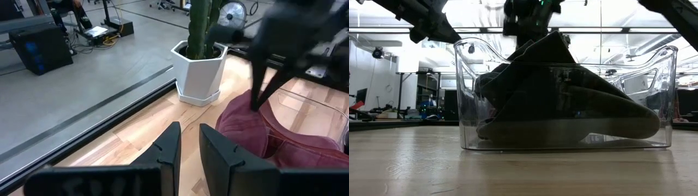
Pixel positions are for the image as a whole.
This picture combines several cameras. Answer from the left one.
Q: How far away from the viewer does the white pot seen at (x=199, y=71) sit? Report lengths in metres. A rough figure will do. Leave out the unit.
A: 0.42
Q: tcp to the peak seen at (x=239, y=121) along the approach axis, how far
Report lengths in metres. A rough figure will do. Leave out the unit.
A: 0.16
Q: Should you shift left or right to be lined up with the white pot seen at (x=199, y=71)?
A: right
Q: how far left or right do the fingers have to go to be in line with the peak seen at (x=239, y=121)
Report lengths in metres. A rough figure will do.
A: right by 0.09
